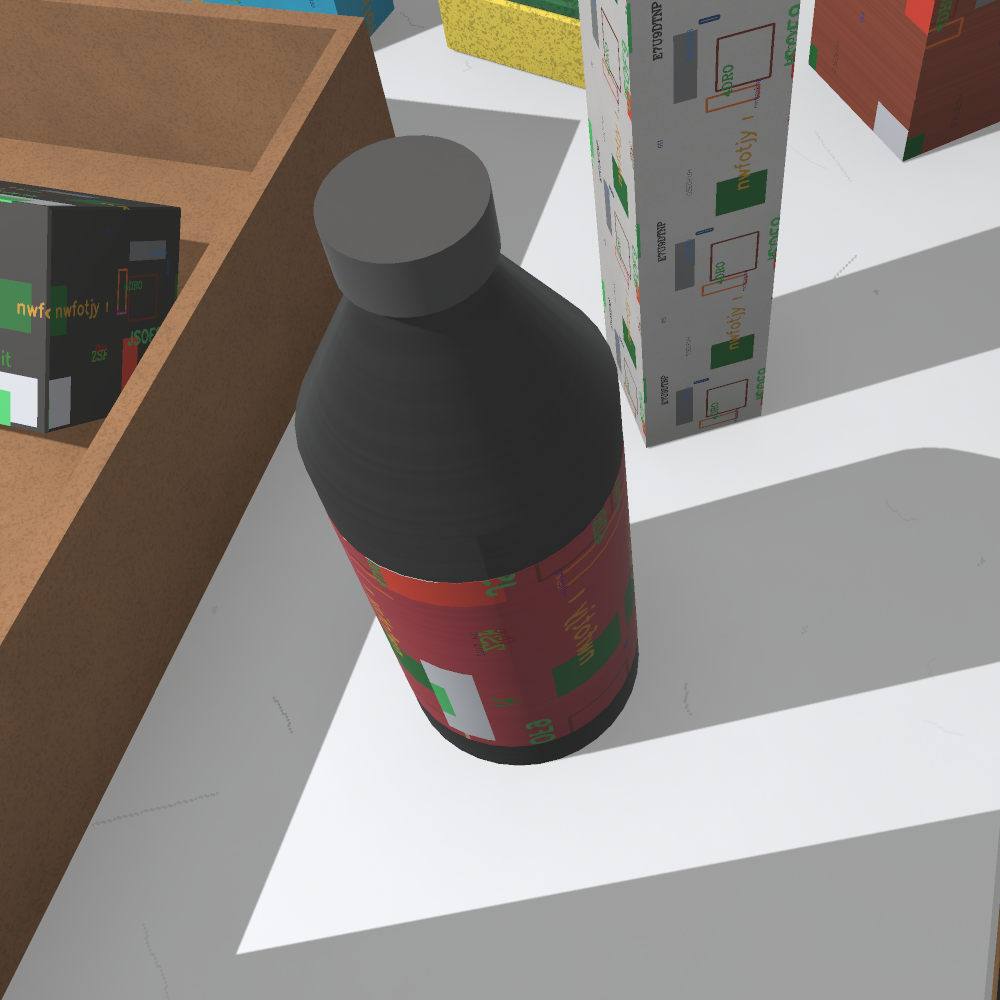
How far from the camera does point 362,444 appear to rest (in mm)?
220

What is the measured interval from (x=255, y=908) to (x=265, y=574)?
10.4cm

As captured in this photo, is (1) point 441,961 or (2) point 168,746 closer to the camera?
(1) point 441,961

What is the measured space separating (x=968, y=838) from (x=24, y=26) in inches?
16.73

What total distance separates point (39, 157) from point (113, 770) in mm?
282

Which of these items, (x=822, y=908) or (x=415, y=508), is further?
(x=822, y=908)

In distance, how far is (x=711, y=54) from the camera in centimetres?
25.9

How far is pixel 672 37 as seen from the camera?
25.3 cm

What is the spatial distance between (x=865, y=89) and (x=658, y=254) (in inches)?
7.15

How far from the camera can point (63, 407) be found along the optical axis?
0.36 metres

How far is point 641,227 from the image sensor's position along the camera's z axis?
0.976 ft

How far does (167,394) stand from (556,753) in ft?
0.48

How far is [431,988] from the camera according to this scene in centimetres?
30.0

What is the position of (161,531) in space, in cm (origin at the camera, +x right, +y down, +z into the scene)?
(-9.8, 0.9, 34.1)

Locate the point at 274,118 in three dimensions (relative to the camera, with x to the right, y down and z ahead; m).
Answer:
(-0.085, -0.144, 0.442)

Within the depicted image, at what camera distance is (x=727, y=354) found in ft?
1.15

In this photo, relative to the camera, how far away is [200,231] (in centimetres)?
45.8

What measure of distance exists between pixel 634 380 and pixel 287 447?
121 mm

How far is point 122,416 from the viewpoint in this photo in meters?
0.32

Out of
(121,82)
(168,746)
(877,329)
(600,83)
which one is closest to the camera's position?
(600,83)

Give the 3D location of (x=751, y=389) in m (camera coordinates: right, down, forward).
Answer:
(0.078, -0.034, 0.367)

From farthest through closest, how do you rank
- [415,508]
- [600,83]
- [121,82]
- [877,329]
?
[121,82] > [877,329] > [600,83] > [415,508]
